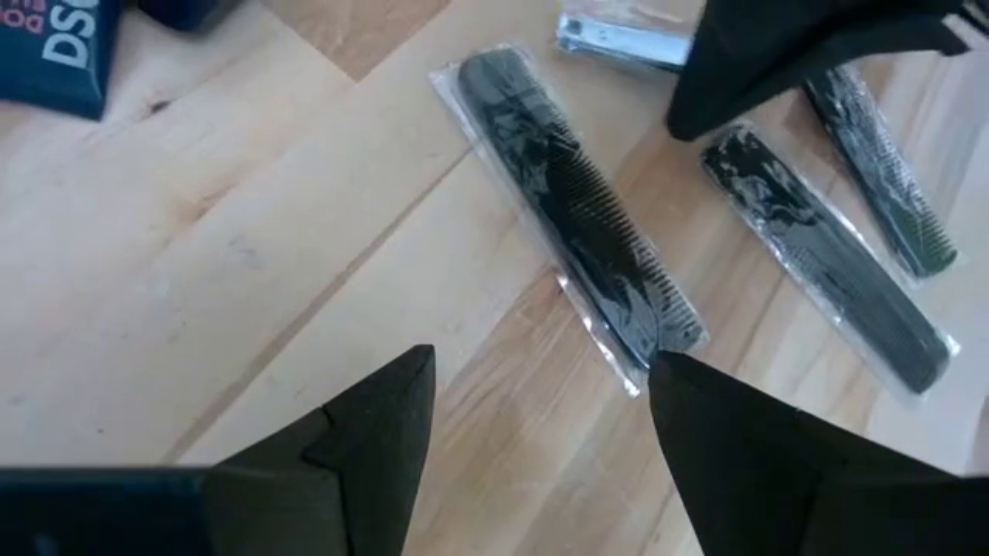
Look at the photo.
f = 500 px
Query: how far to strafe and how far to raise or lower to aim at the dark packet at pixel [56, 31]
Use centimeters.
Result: 13.3cm to the left / 7.2cm up
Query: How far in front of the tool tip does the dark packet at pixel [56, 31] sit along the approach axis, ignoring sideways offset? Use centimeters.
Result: About 5.8cm
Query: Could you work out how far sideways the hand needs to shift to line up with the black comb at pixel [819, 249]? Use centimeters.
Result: 11.9cm to the right
